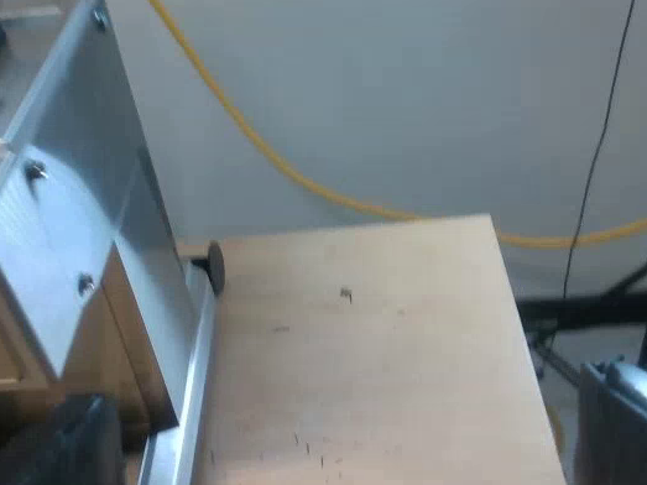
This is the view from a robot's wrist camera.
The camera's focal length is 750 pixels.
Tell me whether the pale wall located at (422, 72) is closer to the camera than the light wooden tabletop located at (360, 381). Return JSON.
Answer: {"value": false}
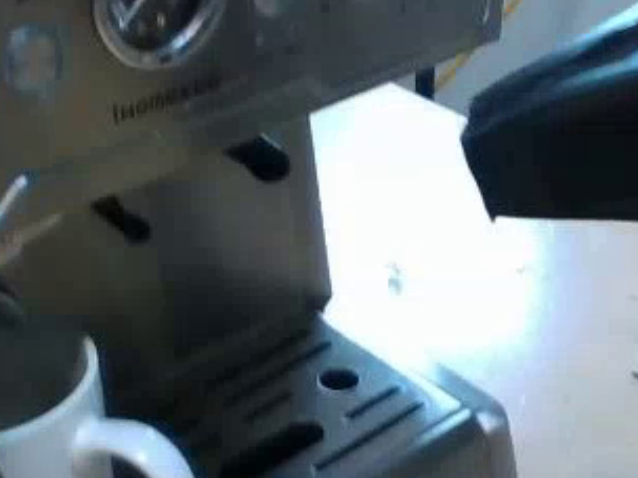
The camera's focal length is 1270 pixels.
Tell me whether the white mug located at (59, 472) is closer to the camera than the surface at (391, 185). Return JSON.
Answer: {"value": true}
